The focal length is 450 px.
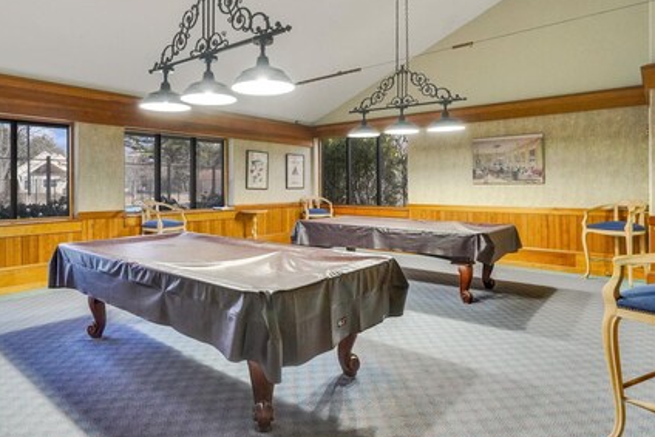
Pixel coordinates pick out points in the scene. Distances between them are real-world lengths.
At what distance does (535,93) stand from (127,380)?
6.75 m

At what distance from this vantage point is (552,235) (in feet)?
23.0

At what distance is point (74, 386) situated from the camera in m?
2.65

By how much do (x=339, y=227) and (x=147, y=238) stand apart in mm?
2284

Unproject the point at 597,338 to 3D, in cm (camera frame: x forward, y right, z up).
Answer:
(391, 208, -94)

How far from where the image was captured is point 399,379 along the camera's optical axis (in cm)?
302

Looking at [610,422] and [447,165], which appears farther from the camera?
[447,165]

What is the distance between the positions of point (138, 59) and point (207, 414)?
14.7ft

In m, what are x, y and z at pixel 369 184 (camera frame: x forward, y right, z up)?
(9.02, 0.79, 0.69)

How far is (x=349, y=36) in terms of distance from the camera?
6476mm

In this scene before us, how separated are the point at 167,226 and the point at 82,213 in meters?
1.10

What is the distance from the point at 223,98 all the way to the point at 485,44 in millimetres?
5866

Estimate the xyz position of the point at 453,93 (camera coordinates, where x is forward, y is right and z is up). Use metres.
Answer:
(7.75, 2.05, 2.11)

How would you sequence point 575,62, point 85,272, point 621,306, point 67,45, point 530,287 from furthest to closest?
point 575,62 → point 530,287 → point 67,45 → point 85,272 → point 621,306

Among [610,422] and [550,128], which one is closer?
[610,422]

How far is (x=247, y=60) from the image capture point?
6150mm

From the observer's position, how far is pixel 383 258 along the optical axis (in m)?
2.93

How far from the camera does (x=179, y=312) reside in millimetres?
2327

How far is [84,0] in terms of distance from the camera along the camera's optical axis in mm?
4067

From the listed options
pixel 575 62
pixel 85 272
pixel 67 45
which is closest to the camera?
pixel 85 272

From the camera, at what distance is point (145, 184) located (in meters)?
6.53

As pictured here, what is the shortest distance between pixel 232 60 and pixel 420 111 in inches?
140
